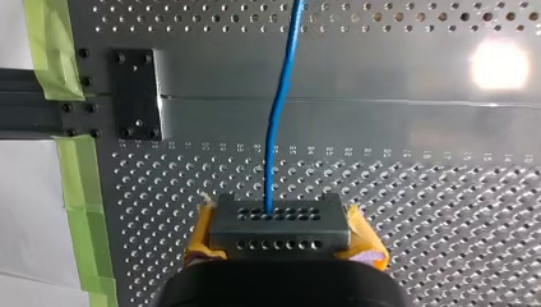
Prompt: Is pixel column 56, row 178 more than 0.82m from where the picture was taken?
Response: No

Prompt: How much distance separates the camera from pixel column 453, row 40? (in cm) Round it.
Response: 37

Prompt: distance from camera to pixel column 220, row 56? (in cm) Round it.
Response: 40

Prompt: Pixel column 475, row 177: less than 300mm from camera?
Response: No

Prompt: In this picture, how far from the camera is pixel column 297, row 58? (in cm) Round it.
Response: 39

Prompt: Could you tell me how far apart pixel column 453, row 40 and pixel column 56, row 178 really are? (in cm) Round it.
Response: 47

